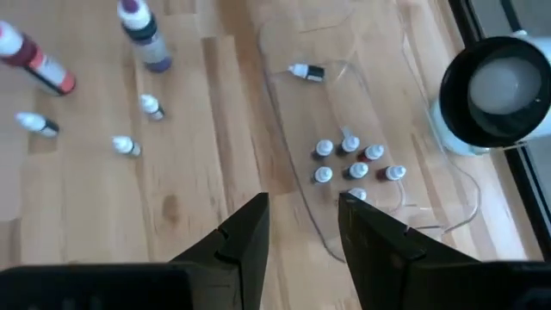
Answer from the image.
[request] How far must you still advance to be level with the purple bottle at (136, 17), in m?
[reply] Approx. 0.207 meters.
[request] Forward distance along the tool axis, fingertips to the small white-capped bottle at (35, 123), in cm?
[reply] Still 19.0 centimeters.
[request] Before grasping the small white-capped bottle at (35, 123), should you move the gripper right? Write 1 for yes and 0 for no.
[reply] 0
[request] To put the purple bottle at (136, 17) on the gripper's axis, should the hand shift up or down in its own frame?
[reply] You'd move up.
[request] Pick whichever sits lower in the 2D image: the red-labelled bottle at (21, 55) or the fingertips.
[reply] The fingertips are lower in the 2D image.
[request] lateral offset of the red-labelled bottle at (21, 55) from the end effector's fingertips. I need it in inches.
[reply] My estimate is 10.2 inches left.
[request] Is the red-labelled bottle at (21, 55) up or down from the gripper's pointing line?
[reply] It's up.
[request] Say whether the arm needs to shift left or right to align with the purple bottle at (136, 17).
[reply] Left, judging by the image.
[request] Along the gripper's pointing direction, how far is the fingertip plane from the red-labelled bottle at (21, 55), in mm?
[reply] Around 186 millimeters to go.
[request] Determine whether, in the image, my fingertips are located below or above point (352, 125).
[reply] The fingertips appear below point (352, 125) in the image.
